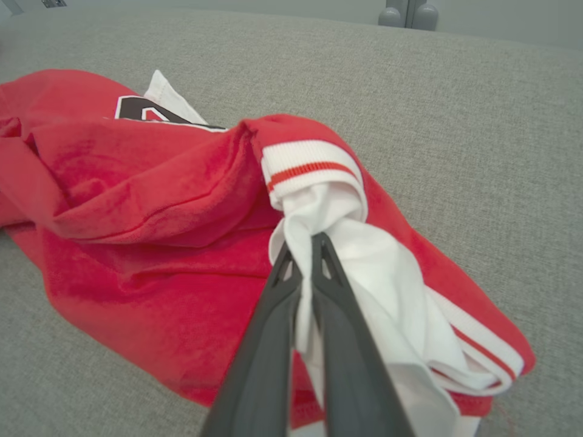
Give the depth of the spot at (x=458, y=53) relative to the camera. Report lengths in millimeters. 226
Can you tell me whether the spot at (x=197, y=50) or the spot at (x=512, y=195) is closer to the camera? spot at (x=512, y=195)
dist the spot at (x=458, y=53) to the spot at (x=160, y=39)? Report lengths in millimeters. 278
